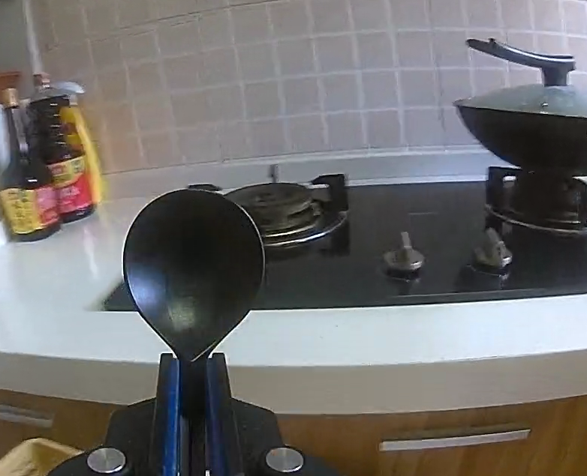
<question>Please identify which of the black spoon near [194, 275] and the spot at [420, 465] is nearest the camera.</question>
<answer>For the black spoon near [194, 275] versus the spot at [420, 465], closer to the camera is the black spoon near [194, 275].</answer>
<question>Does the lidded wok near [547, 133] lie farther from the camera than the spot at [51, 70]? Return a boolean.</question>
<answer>false</answer>
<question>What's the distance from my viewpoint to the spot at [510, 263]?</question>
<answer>The z-distance from the camera to the spot at [510, 263] is 47.0 cm.</answer>
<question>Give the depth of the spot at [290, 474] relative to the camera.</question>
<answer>The camera is separated from the spot at [290, 474] by 7.0 cm.</answer>
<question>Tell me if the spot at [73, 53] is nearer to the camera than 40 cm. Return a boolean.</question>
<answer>false</answer>
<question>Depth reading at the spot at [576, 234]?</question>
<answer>From the viewpoint of this photo, the spot at [576, 234] is 52.2 cm away.</answer>
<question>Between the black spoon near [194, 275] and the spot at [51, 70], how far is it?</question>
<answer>The 3D distance between the spot at [51, 70] and the black spoon near [194, 275] comes to 96.1 cm.</answer>
